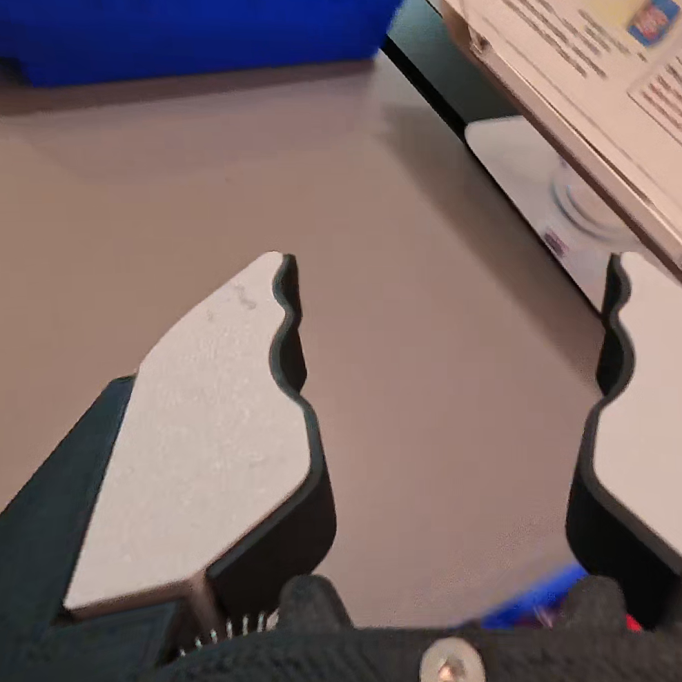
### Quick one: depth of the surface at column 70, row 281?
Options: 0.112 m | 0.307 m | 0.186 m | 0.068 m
0.307 m

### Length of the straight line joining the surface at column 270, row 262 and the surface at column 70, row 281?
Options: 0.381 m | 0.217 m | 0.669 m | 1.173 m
0.217 m

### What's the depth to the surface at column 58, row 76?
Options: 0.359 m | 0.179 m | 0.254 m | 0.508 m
0.359 m

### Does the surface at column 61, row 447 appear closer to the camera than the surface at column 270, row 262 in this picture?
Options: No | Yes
Yes

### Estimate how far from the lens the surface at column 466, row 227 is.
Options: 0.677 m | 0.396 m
0.396 m

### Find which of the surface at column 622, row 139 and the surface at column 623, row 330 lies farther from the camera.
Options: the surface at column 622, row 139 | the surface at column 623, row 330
the surface at column 622, row 139

